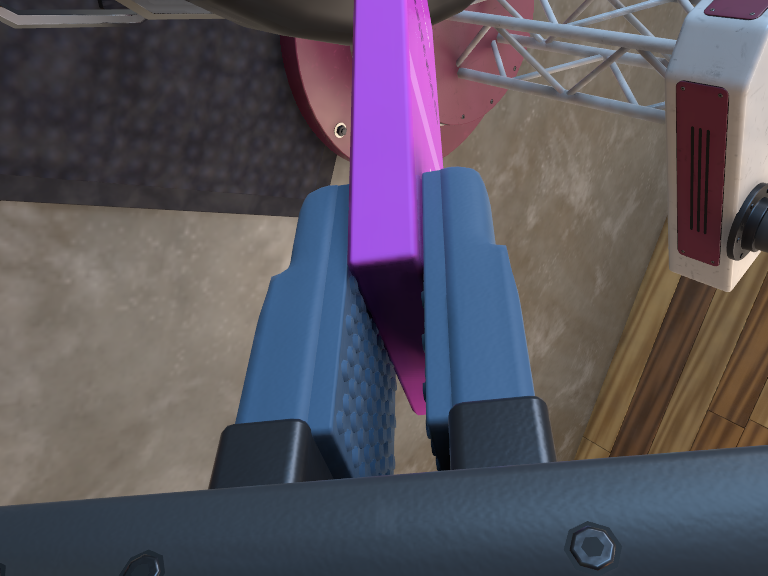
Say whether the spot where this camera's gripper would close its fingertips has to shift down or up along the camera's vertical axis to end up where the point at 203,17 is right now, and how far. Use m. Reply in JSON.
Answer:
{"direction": "up", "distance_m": 0.169}

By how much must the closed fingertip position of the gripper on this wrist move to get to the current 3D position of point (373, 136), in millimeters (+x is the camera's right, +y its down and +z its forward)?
(-6, -19, -18)

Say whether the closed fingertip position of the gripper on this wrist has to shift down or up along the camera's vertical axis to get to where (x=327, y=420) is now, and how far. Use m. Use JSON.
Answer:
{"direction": "down", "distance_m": 0.023}

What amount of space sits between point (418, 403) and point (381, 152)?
0.057 meters

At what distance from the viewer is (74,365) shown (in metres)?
1.022

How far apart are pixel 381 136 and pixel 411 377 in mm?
47

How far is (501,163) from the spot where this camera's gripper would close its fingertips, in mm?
1494

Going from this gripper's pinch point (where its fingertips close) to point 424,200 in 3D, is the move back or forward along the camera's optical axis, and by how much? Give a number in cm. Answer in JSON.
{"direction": "back", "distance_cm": 2.0}

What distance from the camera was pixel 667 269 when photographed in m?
2.350

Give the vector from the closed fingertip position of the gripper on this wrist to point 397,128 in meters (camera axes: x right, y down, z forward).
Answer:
(-0.002, -0.020, -0.018)

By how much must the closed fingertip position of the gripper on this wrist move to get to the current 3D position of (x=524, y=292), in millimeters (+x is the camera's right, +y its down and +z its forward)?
(388, 19, 1741)

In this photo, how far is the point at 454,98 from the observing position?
3.742ft

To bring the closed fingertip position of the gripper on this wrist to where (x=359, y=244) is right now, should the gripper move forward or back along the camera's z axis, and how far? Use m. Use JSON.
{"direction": "back", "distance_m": 0.030}

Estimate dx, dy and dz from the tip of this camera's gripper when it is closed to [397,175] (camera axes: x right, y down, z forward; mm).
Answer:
(-3, -11, -24)

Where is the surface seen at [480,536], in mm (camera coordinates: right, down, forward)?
(9, 23, 62)

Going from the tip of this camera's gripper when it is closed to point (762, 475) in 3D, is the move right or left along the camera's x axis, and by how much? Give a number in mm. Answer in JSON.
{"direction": "right", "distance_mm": 29}

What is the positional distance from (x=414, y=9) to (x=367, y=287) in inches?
3.12

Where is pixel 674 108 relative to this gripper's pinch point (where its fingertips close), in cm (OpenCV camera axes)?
(28.7, -17.4, 54.1)

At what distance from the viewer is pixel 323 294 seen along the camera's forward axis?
10.0 centimetres

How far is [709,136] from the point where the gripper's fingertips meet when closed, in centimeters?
63.8
